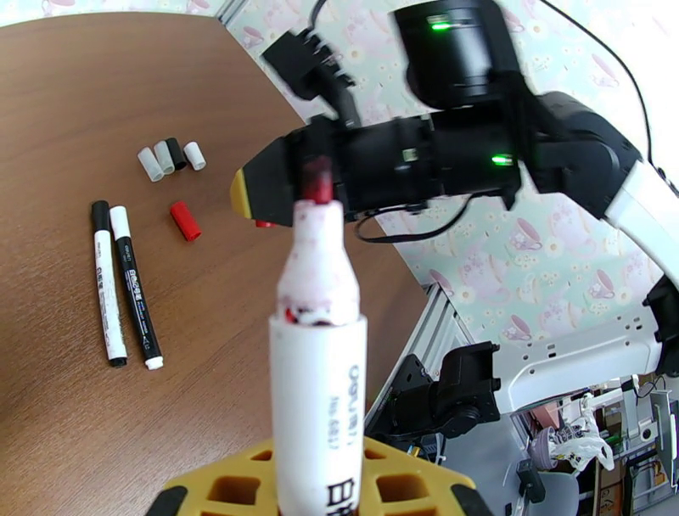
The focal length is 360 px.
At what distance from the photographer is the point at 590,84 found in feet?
1.27

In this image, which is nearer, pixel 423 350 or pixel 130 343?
pixel 130 343

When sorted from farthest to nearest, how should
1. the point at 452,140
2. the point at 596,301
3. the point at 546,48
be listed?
the point at 596,301 → the point at 546,48 → the point at 452,140

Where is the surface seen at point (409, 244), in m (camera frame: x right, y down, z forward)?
(0.164, -0.048, 0.667)

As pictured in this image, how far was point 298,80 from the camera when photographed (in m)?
0.21

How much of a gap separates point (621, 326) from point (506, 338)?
1.292ft

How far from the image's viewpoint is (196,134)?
39.8 cm

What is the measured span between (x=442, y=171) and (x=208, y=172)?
282 mm

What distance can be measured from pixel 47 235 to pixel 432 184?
0.30 m

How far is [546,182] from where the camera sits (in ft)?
0.56

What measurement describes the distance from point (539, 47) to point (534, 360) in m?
0.49

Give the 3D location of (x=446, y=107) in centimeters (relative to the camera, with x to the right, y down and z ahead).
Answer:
(7.0, -9.2, 17.8)

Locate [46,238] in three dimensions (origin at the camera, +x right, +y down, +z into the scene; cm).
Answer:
(-23.0, -2.7, 22.6)

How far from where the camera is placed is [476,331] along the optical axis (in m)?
0.66

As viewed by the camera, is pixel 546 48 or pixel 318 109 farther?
pixel 318 109

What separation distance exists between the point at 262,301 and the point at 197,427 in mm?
148

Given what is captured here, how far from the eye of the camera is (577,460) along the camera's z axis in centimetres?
58.6

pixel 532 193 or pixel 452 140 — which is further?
pixel 532 193

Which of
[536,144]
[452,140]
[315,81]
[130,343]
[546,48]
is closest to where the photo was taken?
[536,144]

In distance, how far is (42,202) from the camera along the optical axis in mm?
231

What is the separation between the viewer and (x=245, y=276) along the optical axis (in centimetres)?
36.0

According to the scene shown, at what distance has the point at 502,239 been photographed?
1.887 ft

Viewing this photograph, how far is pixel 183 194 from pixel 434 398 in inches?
13.83
